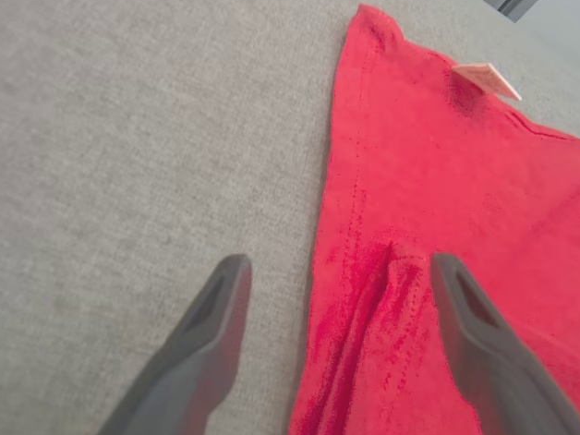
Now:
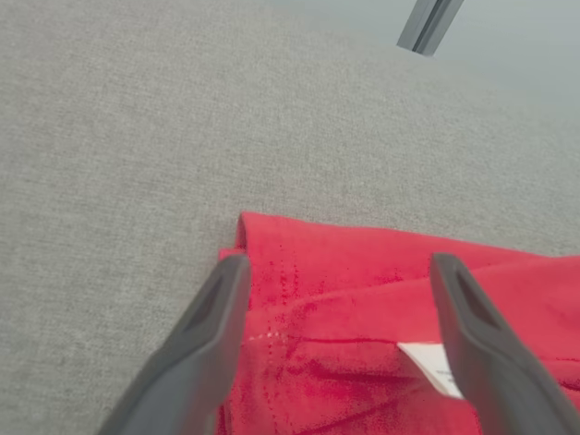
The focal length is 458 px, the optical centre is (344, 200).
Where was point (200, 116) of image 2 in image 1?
[314, 28]
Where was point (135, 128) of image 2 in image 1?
[251, 23]
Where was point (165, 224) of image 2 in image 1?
[274, 130]
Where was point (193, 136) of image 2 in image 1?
[306, 46]
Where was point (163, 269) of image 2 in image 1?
[269, 174]
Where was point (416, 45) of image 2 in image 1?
[496, 13]
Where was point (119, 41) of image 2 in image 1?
out of view
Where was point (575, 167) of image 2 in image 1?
out of view
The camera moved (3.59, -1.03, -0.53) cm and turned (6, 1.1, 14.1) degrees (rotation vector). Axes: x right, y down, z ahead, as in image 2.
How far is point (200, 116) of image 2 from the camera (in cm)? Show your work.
Match in image 1: (314, 28)
Lens distortion: small
Without the rotation = (314, 28) rotated by (-6, -1.1, -14.1) degrees = (272, 93)
Disparity in x = 272 − 200 = 72 px
Pixels from centre = 272 − 344 = -72 px
Depth = (focal length × move right − pixels from centre × move ahead) / disparity = (458 × 3.59 − (-72) × (-0.53)) / 72 = (1644.22 − 38.16) / 72 = 1606.06 / 72 = 22.3 cm
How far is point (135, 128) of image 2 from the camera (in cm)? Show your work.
Match in image 1: (251, 23)
Lens distortion: small
Without the rotation = (251, 23) rotated by (-6, -1.1, -14.1) degrees = (211, 103)
Disparity in x = 211 − 135 = 76 px
Pixels from centre = 211 − 344 = -133 px
Depth = (focal length × move right − pixels from centre × move ahead) / disparity = (458 × 3.59 − (-133) × (-0.53)) / 76 = (1644.22 − 70.49) / 76 = 1573.73 / 76 = 20.7 cm
